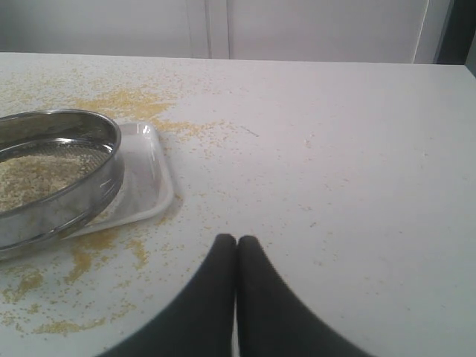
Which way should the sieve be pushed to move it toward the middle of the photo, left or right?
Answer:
Right
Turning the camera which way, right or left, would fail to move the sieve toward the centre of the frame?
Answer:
Right
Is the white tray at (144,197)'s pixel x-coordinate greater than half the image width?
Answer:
No
